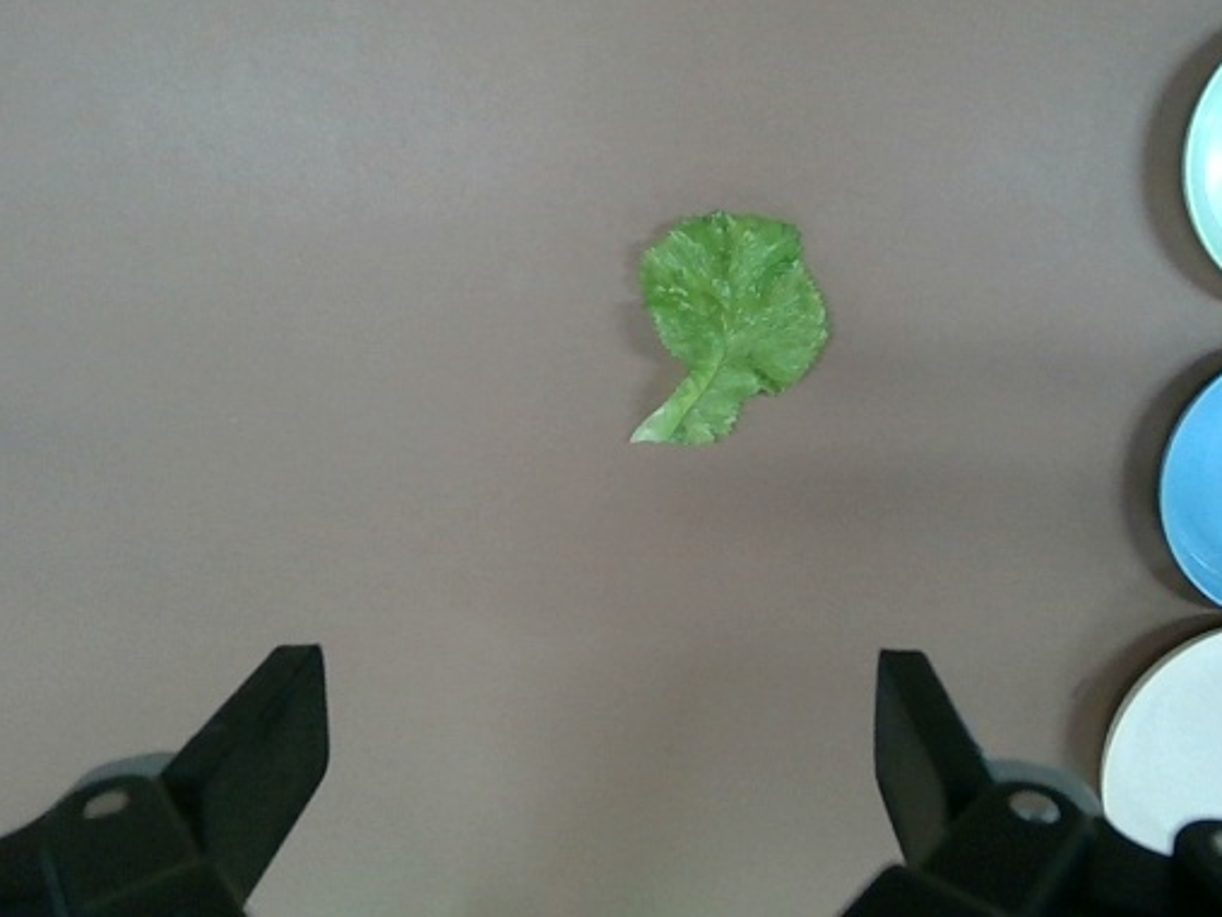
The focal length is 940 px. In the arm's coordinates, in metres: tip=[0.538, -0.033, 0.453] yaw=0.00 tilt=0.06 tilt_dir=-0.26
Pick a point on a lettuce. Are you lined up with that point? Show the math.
Lettuce: at (730, 292)
Where the gripper would land: (607, 374)
Offset right in the picture ≈ 0.079 m
Offset up in the picture ≈ 0.054 m
Picture right, in the arm's axes = (cos(yaw), sin(yaw)) = (cos(0.00), sin(0.00)) = (1.000, 0.000)
Picture up, in the arm's axes = (-sin(yaw), cos(yaw)) = (0.000, 1.000)
Move = offset right · picture right + offset up · picture up = 0.079 · (1.000, 0.000) + 0.054 · (0.000, 1.000) = (0.079, 0.054) m
Target = tip + move = (0.538, -0.033) + (0.079, 0.054) = (0.617, 0.021) m
Distance to move = √(0.079² + 0.054²) = 0.096 m
Lined up (within 0.02 m)? 0.096 ≥ 0.02, so no
